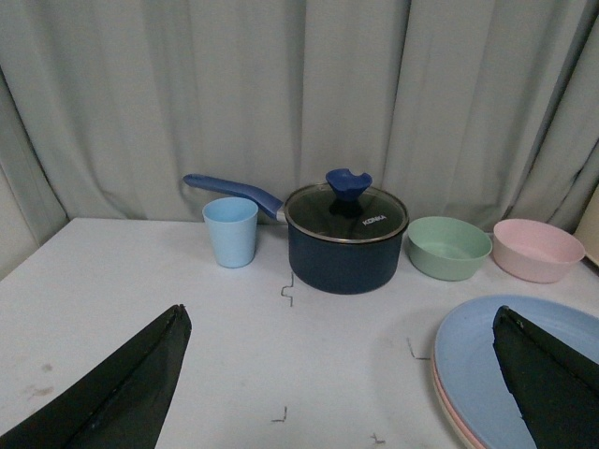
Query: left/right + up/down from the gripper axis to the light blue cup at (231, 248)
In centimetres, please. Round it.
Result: left: 10, down: 22
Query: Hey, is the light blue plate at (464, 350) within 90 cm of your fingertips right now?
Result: yes
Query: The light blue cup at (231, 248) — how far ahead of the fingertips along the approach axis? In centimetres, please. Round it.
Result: 37
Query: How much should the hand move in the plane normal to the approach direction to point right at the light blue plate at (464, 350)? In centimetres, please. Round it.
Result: right: 17, down: 25
